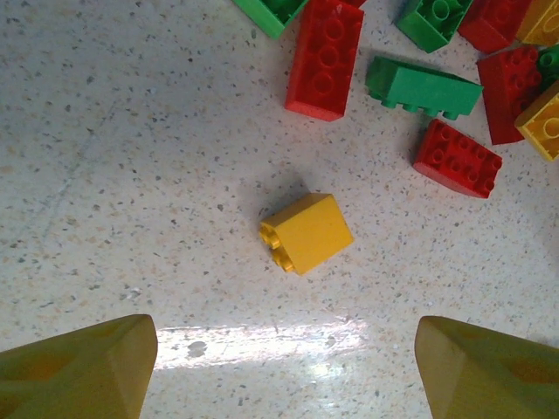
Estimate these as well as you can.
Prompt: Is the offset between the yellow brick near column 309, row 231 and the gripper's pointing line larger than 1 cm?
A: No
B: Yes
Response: B

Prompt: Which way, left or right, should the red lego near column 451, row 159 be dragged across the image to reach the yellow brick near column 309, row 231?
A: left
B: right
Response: A

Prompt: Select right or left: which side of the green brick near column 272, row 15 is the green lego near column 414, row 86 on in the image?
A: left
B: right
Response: B

